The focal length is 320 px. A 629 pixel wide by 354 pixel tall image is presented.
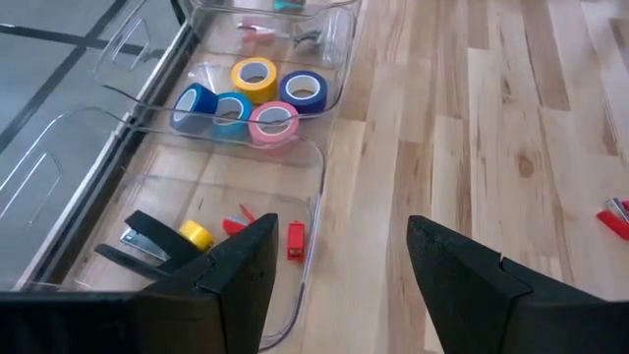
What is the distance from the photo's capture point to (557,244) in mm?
337

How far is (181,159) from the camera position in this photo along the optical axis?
0.395 m

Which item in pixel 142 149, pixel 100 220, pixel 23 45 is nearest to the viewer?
pixel 100 220

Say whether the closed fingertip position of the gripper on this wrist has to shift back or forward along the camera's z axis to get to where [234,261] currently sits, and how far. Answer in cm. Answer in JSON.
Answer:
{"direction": "back", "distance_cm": 3.8}

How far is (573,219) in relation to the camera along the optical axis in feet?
1.148

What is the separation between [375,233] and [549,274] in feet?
0.590

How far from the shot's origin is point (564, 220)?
0.350m

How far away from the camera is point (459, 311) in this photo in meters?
0.077

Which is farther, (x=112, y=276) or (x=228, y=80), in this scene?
(x=228, y=80)

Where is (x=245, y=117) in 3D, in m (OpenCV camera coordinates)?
(-0.088, -0.076, 0.389)

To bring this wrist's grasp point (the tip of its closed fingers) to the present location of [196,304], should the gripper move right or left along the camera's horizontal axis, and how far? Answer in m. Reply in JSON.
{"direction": "left", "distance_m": 0.029}

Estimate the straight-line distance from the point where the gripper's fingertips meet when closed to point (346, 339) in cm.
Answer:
23.0

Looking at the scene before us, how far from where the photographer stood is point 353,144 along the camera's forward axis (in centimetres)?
40.4

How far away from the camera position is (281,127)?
0.386 m

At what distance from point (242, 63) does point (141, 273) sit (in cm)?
28.9

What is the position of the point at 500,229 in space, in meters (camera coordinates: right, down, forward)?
(0.201, 0.055, 0.346)

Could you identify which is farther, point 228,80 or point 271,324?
point 228,80

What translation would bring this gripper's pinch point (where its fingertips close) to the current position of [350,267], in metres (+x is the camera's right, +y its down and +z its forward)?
(0.025, 0.072, 0.220)

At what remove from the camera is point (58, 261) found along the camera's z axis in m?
0.325

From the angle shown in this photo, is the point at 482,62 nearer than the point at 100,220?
No

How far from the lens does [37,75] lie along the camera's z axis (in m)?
1.759

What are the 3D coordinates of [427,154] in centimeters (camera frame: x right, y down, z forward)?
(13.7, -3.1, 39.4)

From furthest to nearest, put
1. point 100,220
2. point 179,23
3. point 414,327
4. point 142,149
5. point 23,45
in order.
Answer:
point 23,45 > point 179,23 > point 142,149 > point 100,220 > point 414,327

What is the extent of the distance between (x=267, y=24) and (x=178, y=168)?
0.288m

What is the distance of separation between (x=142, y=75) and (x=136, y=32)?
67mm

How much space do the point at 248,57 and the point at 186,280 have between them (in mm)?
474

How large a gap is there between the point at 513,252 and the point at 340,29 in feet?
1.326
